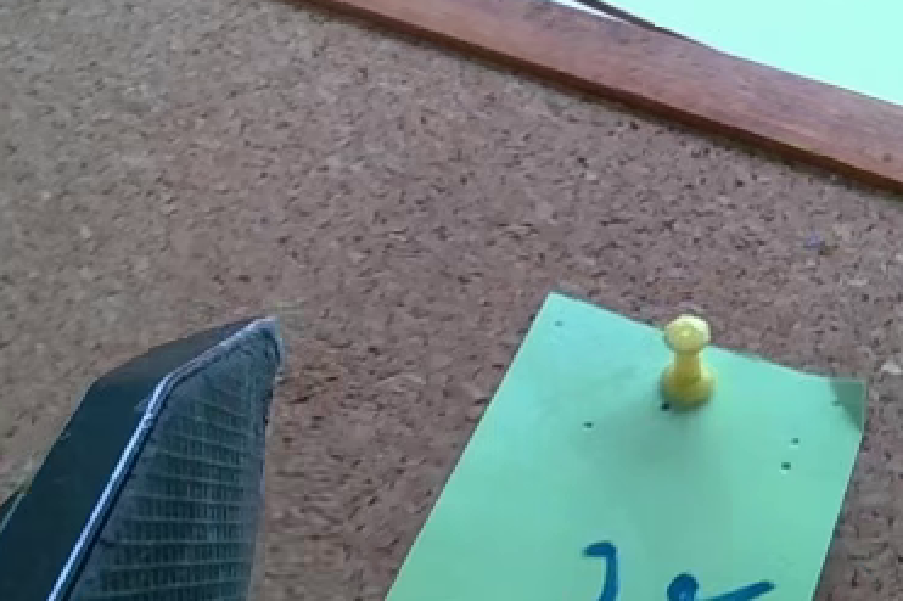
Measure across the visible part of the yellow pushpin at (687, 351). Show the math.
Physical size ≈ 1.4 cm
Endpoints: (687, 315), (687, 409)
Apparent size = 409 − 315 = 94 px
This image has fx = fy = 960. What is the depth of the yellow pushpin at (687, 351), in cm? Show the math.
Distance = focal length × physical size / apparent size = 960 × 1.4 / 94 = 14.3 cm
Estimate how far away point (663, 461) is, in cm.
13.7
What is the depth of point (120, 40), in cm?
18.8
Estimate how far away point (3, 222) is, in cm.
16.4
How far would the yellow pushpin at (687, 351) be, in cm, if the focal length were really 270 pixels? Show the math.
Distance = focal length × physical size / apparent size = 270 × 1.4 / 94 = 4.0 cm
